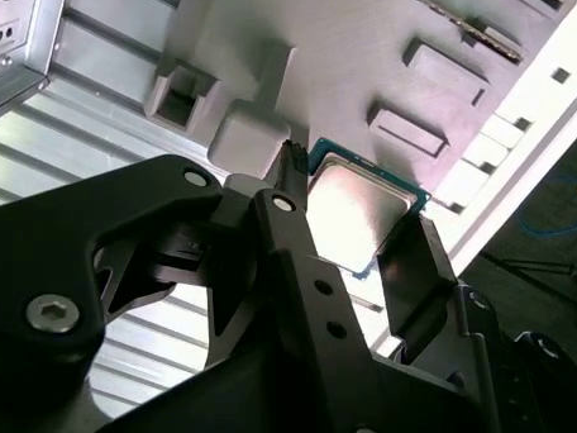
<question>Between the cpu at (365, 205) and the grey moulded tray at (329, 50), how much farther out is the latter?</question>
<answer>183 mm.</answer>
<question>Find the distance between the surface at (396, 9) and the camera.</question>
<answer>316 mm.</answer>
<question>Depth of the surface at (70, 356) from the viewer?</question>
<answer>64 mm.</answer>
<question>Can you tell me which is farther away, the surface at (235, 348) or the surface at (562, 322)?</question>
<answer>The surface at (562, 322).</answer>
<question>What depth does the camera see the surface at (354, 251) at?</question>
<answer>157 mm.</answer>
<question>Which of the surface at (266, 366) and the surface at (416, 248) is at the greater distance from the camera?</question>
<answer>The surface at (416, 248).</answer>
